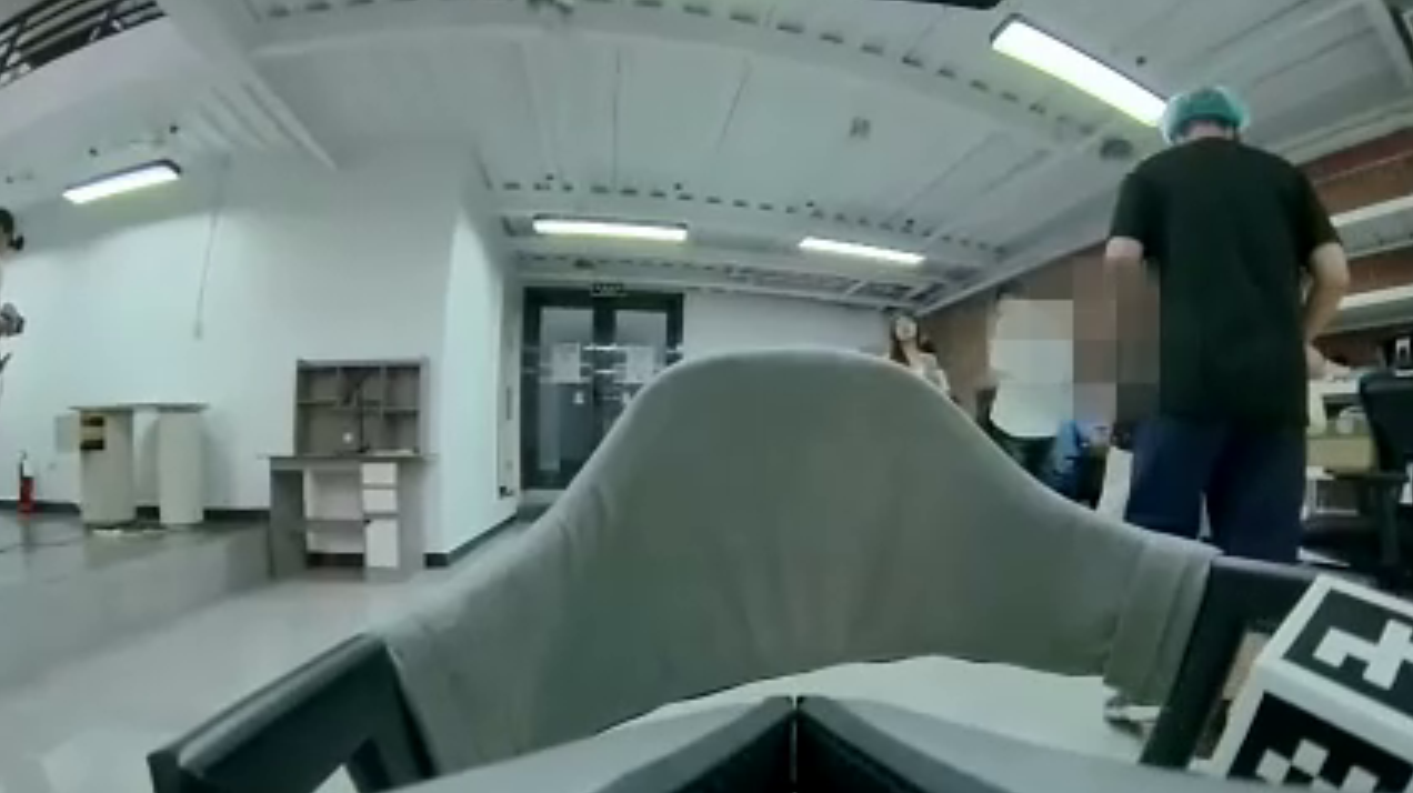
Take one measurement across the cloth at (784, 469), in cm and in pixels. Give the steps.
Actual span ~ 26.0 cm
Edge pixels: (773, 353), (805, 671)
Apparent span = sqrt((805 - 773)**2 + (671 - 353)**2) = 320 px
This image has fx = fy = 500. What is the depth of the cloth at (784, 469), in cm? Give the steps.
Depth = focal length * actual span / apparent span = 500 * 26.0 / 320 = 40.6 cm
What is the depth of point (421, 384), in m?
2.63
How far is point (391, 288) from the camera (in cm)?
261.7
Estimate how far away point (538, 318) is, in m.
4.31
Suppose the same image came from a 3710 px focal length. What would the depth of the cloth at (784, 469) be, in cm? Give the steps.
Depth = focal length * actual span / apparent span = 3710 * 26.0 / 320 = 301.4 cm
